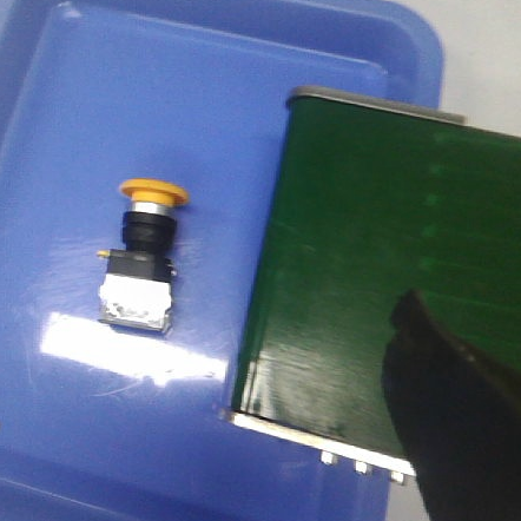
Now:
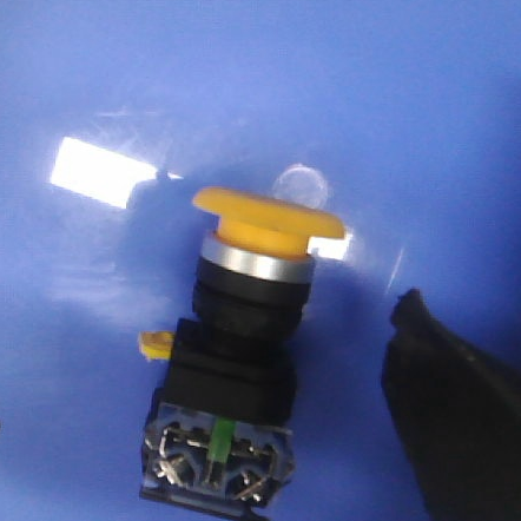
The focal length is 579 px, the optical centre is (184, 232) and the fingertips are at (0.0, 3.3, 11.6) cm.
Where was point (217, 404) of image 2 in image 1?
[133, 272]
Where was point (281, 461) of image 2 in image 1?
[165, 299]
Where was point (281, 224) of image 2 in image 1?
[158, 187]
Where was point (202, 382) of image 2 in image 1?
[125, 263]
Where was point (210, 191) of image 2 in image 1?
[128, 180]
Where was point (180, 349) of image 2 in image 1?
[114, 252]
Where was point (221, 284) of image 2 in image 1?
[132, 219]
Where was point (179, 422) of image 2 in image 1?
[114, 283]
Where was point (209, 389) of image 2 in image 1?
[128, 266]
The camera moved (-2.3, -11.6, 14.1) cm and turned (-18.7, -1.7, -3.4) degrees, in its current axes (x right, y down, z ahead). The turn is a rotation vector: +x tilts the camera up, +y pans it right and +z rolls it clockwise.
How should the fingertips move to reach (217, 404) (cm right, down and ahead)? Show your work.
Match in image 1: (133, 272)
Lens distortion: small
With the camera's turn undone = (133, 272) rotated by (18.7, 1.7, 3.4) degrees = (152, 77)
Parallax in y = 77 - 404 = -327 px
Pixels from centre = 77 - 232 = -155 px
Depth = (focal length * move down - pixels from centre * move ahead) / parallax = (579 * (-11.6) - (-155) * 14.1) / (-327) = (-6716.4 - (-2185.5)) / (-327) = -4530.9 / (-327) = 13.9 cm
Right of the camera = (x - centre x) * depth / focal length = (217 - 184) * 13.9 / 579 = 0.8 cm
Down from the camera = (y - centre y) * depth / focal length = (404 - 232) * 13.9 / 579 = 4.1 cm
From the fingertips = (right, down, depth) - fingertips = (0.8, 4.1, 13.9) - (0.0, 3.3, 11.6) = (0.8, 0.8, 2.3) cm
Between the fingers? no
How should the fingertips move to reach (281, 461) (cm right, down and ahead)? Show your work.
Match in image 1: (165, 299)
Lens distortion: small
With the camera's turn undone = (165, 299) rotated by (18.7, 1.7, 3.4) degrees = (184, 107)
Parallax in y = 107 - 461 = -354 px
Pixels from centre = 107 - 232 = -125 px
Depth = (focal length * move down - pixels from centre * move ahead) / parallax = (579 * (-11.6) - (-125) * 14.1) / (-354) = (-6716.4 - (-1762.5)) / (-354) = -4953.9 / (-354) = 14.0 cm
Right of the camera = (x - centre x) * depth / focal length = (281 - 184) * 14.0 / 579 = 2.3 cm
Down from the camera = (y - centre y) * depth / focal length = (461 - 232) * 14.0 / 579 = 5.5 cm
From the fingertips = (right, down, depth) - fingertips = (2.3, 5.5, 14.0) - (0.0, 3.3, 11.6) = (2.3, 2.2, 2.4) cm
Between the fingers? no
